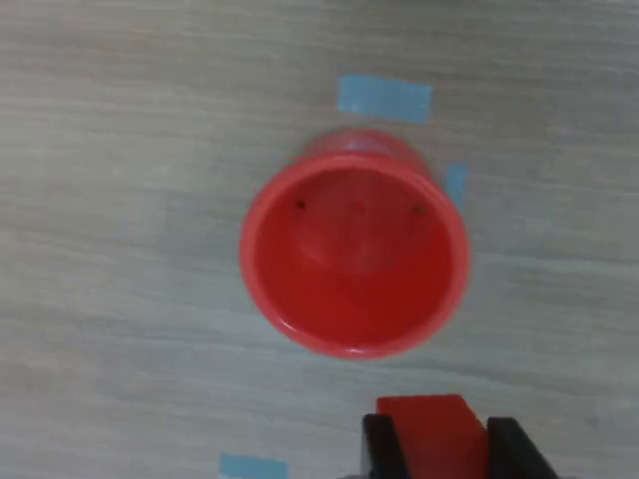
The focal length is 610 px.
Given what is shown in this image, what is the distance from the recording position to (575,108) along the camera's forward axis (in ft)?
0.945

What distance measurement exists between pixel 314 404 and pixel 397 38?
22.1 cm

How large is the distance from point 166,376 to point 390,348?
0.576 feet

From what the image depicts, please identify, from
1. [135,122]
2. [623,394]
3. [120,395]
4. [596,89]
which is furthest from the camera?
[120,395]

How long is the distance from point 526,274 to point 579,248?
0.029m

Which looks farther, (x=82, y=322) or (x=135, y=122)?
(x=82, y=322)

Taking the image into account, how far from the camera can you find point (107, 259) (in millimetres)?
351

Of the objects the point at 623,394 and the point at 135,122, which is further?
the point at 623,394

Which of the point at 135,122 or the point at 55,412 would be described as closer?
the point at 135,122

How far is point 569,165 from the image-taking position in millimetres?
299

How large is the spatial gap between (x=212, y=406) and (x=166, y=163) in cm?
16.1

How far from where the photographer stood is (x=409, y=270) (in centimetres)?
30.1

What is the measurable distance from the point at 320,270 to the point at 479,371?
0.117 meters

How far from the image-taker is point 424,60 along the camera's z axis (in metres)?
0.286

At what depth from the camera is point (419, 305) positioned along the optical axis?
27.1 centimetres

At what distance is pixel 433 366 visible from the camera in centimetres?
35.8

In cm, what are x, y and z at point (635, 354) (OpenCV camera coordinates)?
(17.4, 6.2, 34.0)

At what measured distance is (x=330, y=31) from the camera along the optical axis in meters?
0.285

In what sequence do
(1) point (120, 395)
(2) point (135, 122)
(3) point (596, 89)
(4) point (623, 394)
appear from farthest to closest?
(1) point (120, 395) → (4) point (623, 394) → (2) point (135, 122) → (3) point (596, 89)

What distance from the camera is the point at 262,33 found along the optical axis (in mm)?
289

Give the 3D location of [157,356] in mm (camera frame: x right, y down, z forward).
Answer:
(-99, 71, 377)

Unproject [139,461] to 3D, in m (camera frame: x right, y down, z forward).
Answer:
(-0.121, 0.149, 0.417)

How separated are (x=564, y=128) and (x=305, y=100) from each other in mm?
125
